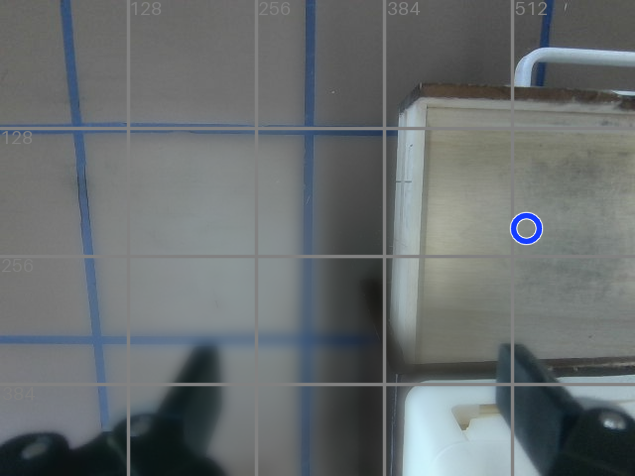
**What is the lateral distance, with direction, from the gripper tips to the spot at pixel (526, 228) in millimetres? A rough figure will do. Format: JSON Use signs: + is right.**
{"right_mm": 152}

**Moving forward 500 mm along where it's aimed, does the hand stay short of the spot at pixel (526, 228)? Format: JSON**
{"answer": false}

